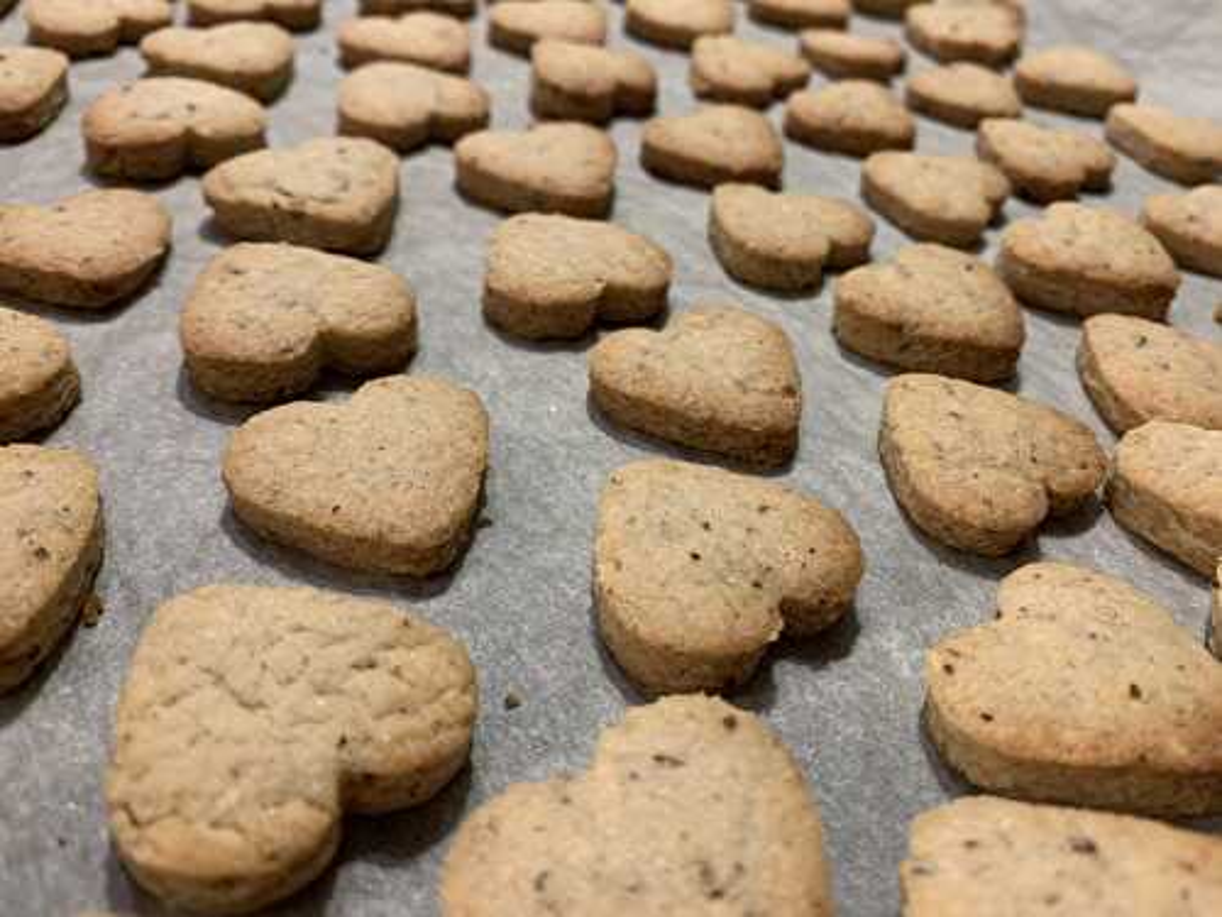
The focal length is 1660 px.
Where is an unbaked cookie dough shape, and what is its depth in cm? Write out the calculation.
Location: (712, 573)
Edge pixels: (595, 585), (861, 556)
Size in pixels = √((861 − 595)² + (585 − 556)²) = 268 px
Actual size ≈ 4.5 cm
Depth = focal length × actual size ÷ size in pixels = 1660 × 4.5 ÷ 268 = 27.9 cm
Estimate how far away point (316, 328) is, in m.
0.316
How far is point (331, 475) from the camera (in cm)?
28.5
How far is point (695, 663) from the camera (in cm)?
26.7
